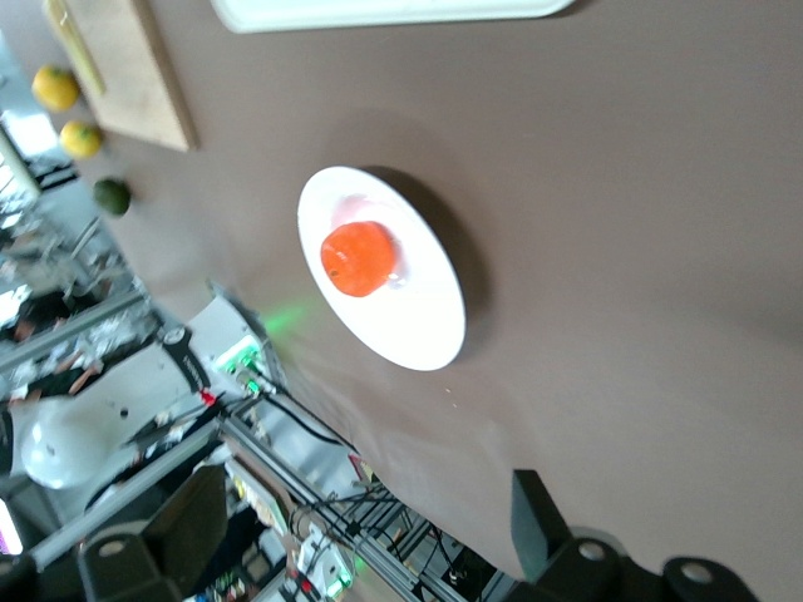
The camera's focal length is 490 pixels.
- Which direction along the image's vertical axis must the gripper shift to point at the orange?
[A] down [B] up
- B
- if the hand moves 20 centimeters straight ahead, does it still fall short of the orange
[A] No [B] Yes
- B
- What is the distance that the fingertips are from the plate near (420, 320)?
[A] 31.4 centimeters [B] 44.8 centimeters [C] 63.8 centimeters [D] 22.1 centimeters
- A
